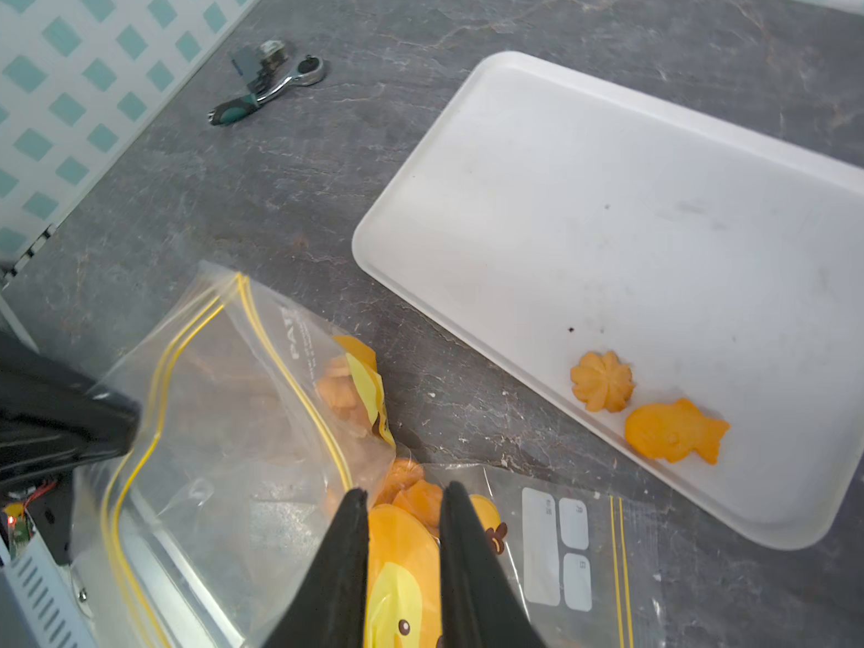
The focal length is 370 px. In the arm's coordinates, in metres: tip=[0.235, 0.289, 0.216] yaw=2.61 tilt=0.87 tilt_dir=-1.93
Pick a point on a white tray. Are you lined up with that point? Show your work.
White tray: pixel (582, 208)
Going straight down, the gripper lands at: (454, 488)
Gap right in the image ~ 0.123 m
Gap up in the image ~ 0.214 m
Image right, in the arm's axes = (cos(yaw), sin(yaw)) = (cos(2.61), sin(2.61)) = (-0.862, 0.507)
Image up, in the arm's axes = (-sin(yaw), cos(yaw)) = (-0.507, -0.862)
Move = gap right * image right + gap up * image up = 0.123 * (-0.862, 0.507) + 0.214 * (-0.507, -0.862) = (-0.215, -0.122) m
Target = tip + move = (0.235, 0.289) + (-0.215, -0.122) = (0.020, 0.167) m
Length of the move = sqrt((-0.215)**2 + (-0.122)**2) = 0.247 m
Lined up (within 0.02 m)? 0.247 >= 0.02, so no
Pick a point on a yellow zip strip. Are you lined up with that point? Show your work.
Yellow zip strip: pixel (612, 497)
Going straight down, the gripper lands at: (454, 488)
Gap right in the image ~ 0.111 m
Gap up in the image ~ -0.004 m
Image right, in the arm's axes = (cos(yaw), sin(yaw)) = (cos(2.61), sin(2.61)) = (-0.862, 0.507)
Image up, in the arm's axes = (-sin(yaw), cos(yaw)) = (-0.507, -0.862)
Move = gap right * image right + gap up * image up = 0.111 * (-0.862, 0.507) + (-0.004) * (-0.507, -0.862) = (-0.094, 0.060) m
Target = tip + move = (0.235, 0.289) + (-0.094, 0.060) = (0.141, 0.349) m
Length of the move = sqrt((-0.094)**2 + 0.060**2) = 0.112 m
Lined up (within 0.02 m)? 0.112 >= 0.02, so no
